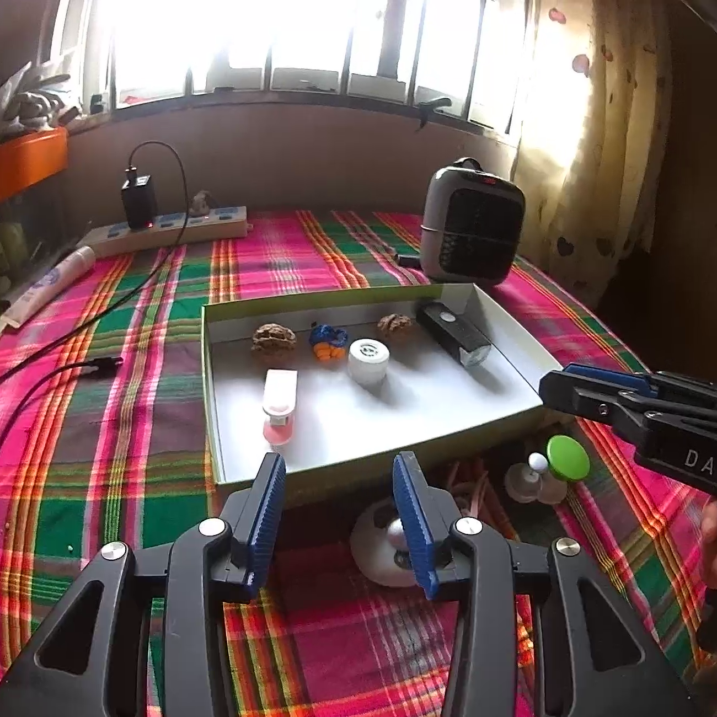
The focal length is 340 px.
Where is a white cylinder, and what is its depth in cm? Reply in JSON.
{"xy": [368, 360], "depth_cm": 22.2}
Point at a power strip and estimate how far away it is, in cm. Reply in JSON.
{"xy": [174, 226], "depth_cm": 38.6}
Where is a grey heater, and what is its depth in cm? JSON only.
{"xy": [474, 220], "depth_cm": 31.2}
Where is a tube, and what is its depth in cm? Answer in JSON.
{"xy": [52, 281], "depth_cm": 27.5}
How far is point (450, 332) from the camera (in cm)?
25.3
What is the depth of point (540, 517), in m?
0.165
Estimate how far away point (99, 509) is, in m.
0.142
